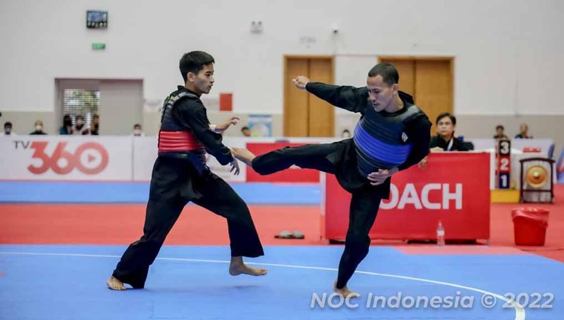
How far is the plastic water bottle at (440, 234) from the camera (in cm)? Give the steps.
Edge pixels: (439, 220), (440, 245)
Real span ≈ 31.7 cm
Apparent span = √((440 - 439)² + (245 - 220)²) = 25 px
Focal length ≈ 710 px
Distance = focal length · real span / apparent span = 710 · 31.7 / 25 = 900.3 cm
